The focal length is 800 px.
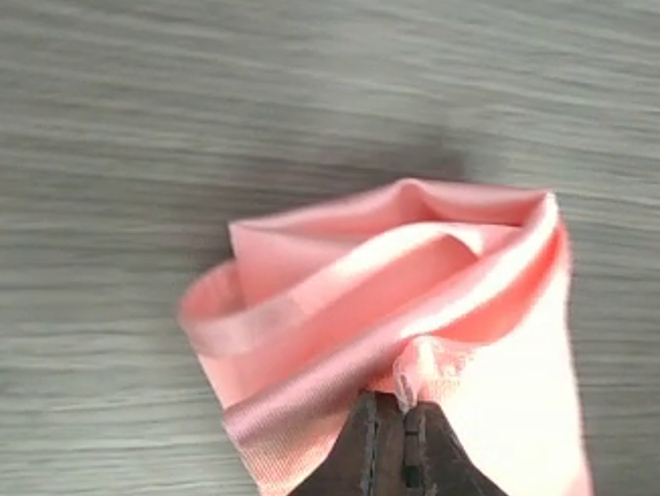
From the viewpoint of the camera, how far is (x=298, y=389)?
14.5 cm

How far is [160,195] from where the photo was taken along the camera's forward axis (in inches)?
6.55

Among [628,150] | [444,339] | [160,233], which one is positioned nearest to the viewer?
[444,339]

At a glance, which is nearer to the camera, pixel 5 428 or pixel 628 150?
pixel 5 428

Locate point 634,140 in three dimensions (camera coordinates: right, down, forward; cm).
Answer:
(7.7, -2.7, 19.5)

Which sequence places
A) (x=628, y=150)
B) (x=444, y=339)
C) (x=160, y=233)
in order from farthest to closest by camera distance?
(x=628, y=150)
(x=160, y=233)
(x=444, y=339)

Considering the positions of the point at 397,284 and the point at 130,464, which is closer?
the point at 397,284

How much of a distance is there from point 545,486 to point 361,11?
0.11 m

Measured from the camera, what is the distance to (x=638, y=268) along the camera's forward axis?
209 mm

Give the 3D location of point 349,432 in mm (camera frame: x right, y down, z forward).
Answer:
(3, 29, 123)

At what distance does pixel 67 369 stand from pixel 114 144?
0.160ft

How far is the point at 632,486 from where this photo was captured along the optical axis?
0.779ft

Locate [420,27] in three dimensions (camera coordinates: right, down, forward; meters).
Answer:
(0.019, -0.046, 0.170)

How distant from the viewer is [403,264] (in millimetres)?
159

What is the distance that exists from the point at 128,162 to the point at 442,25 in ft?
0.23

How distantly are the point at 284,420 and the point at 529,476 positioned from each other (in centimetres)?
5.4

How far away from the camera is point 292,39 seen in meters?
0.16

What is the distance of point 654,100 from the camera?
193 millimetres

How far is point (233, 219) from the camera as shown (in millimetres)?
172

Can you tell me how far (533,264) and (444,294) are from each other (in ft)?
0.07

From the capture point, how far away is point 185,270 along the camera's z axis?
0.17 m

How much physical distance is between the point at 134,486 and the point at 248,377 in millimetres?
48
